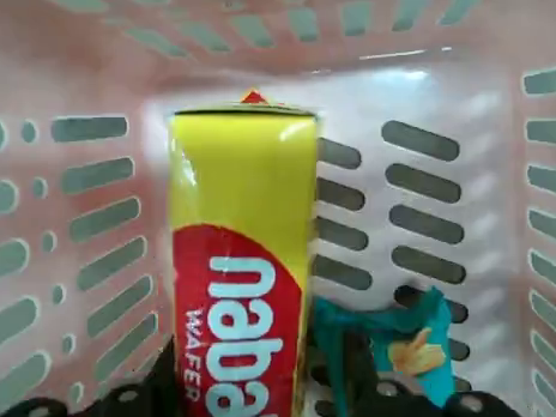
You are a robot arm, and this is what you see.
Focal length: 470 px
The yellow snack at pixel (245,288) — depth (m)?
It's roughly 0.104 meters from the lens.
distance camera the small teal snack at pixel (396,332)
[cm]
About 17.9 centimeters.
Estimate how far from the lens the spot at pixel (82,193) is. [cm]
I'd say 16.1 centimeters.
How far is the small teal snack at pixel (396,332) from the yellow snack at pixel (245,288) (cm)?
About 9.7 centimeters, straight-line.
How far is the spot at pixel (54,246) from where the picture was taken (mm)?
It's 147 millimeters away.
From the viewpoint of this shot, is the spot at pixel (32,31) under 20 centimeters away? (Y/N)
Y
